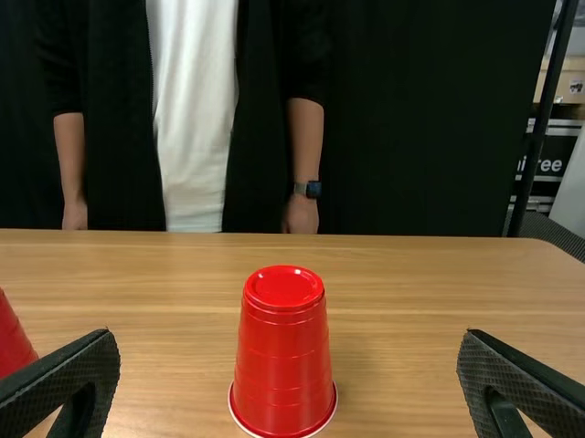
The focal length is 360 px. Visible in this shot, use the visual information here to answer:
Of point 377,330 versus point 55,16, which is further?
point 55,16

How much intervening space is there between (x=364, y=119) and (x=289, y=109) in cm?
19.2

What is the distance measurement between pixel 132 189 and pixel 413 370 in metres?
0.568

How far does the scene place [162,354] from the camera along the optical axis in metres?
0.364

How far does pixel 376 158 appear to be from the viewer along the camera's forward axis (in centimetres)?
82.7

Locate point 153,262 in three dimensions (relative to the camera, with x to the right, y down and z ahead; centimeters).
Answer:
(-20.7, 6.5, 54.8)

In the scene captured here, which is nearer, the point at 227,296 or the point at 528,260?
the point at 227,296

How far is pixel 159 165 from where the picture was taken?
0.655m

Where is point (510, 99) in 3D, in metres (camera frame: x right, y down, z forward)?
(0.521, -0.284, 0.816)

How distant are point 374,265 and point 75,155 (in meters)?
0.624

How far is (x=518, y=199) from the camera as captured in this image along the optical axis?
43.47 inches

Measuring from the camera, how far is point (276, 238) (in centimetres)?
63.7

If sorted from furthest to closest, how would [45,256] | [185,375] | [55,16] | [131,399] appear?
[55,16] > [45,256] > [185,375] > [131,399]

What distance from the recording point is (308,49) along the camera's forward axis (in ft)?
2.200

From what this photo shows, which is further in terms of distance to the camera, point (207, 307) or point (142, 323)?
point (207, 307)

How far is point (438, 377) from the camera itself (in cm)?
34.0

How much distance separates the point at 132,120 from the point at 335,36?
44.1cm

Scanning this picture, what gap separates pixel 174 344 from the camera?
37.9 cm

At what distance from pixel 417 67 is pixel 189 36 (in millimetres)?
486

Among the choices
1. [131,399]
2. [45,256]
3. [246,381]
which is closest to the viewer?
[246,381]

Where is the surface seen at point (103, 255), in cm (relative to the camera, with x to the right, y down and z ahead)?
(-29.2, 5.7, 56.2)

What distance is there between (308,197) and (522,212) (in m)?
0.799

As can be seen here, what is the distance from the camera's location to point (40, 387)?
67 mm
